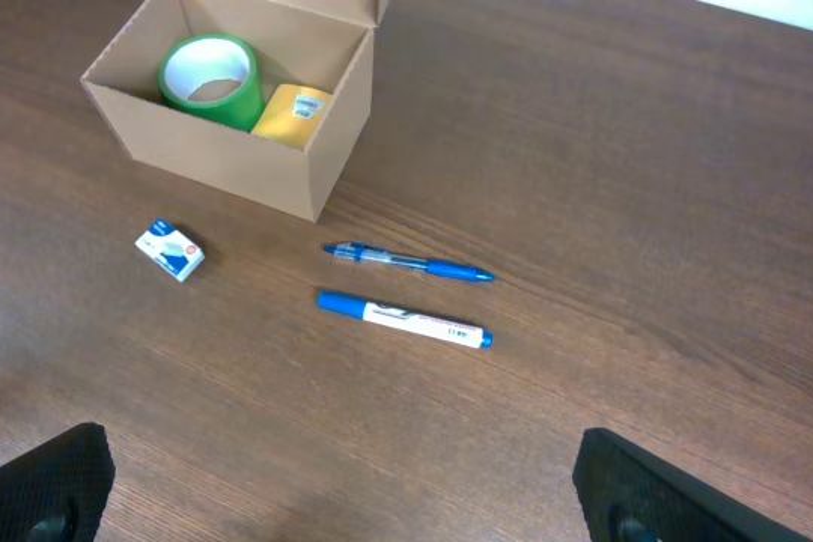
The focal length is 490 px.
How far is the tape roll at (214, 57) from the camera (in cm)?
45.2
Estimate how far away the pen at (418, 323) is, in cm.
38.3
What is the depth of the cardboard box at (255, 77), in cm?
40.8
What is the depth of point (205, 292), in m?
0.409
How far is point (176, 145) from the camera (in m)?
0.405
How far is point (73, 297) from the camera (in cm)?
40.9
